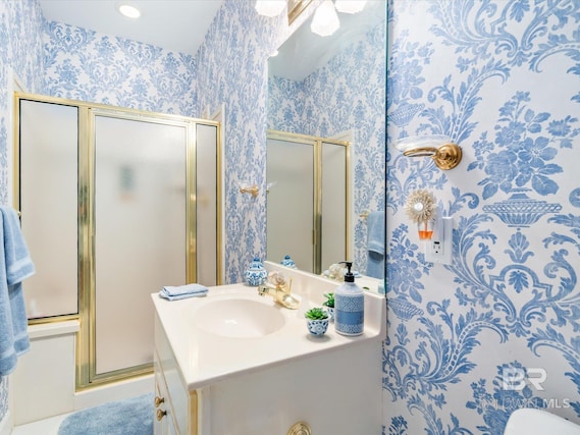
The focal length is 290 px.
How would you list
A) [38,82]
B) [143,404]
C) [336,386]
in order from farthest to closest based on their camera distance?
[38,82] → [143,404] → [336,386]

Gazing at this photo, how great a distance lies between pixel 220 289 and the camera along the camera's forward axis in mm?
1370

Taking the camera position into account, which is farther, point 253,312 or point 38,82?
point 38,82

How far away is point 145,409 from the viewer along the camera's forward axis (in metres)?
1.72

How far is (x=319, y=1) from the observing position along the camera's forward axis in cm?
115

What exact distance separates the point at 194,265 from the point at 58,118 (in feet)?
4.16

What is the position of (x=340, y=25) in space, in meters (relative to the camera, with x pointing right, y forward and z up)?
(0.18, 1.03, 0.68)

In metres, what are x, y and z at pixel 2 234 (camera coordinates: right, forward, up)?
(-1.20, 1.15, -0.07)

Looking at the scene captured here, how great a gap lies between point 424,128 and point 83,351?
2.22 m

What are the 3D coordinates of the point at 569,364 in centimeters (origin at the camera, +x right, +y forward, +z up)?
(49, 52, -26)

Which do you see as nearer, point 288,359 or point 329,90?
point 288,359

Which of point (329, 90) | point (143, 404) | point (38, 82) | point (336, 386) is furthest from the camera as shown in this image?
point (38, 82)

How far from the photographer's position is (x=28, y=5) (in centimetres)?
175

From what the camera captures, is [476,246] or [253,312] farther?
[253,312]

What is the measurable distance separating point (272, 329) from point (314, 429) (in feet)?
1.17

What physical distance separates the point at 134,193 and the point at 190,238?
1.63ft

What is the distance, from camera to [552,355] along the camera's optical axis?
21.3 inches

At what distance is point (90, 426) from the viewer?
1562 mm

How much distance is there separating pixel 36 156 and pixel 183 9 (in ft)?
4.98

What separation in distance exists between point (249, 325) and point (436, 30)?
44.6 inches

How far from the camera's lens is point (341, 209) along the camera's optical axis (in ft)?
3.42

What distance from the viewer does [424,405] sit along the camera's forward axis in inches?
29.3

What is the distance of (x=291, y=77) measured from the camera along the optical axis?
1292 millimetres
